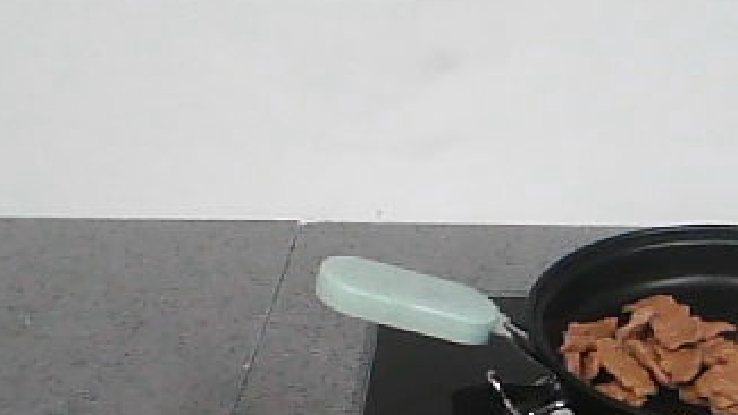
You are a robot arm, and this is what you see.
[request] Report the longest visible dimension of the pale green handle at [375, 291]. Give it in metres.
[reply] 0.066
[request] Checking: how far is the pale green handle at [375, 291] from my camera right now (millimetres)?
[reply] 379
